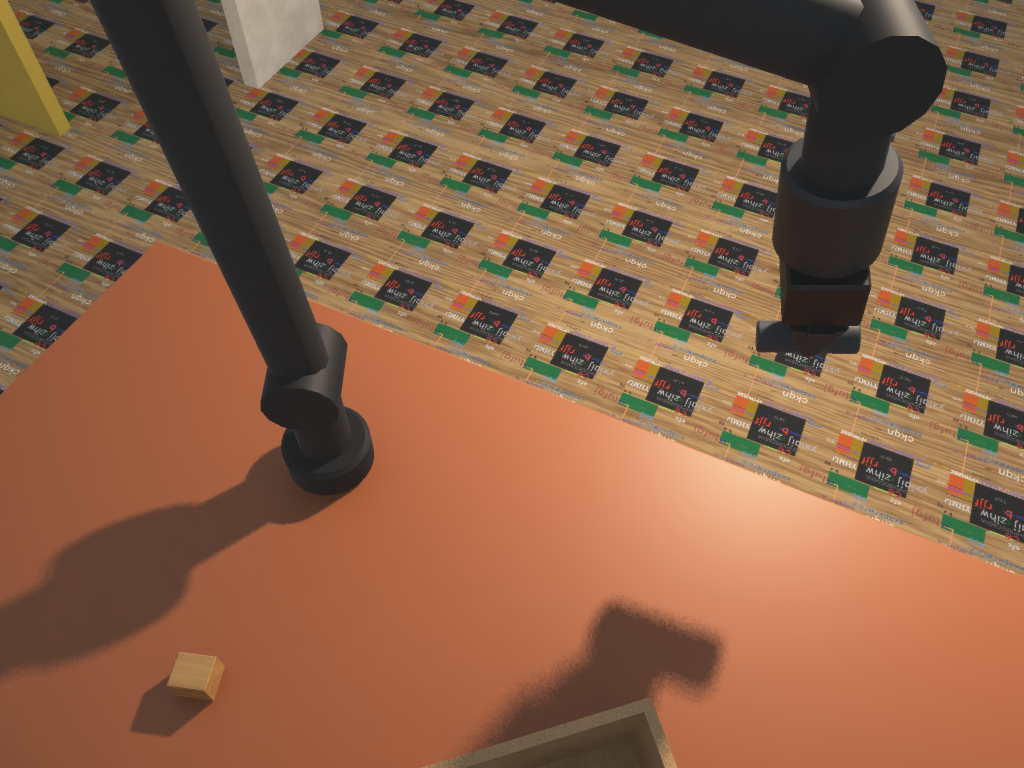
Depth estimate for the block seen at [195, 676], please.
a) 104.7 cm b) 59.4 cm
b
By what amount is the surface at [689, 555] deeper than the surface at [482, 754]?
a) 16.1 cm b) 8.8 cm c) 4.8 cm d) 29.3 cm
a
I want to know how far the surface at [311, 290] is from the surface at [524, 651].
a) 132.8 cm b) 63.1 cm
a
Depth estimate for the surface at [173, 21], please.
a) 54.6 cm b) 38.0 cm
b
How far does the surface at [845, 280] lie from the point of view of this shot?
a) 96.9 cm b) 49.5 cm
b
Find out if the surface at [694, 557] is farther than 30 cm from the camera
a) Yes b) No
a
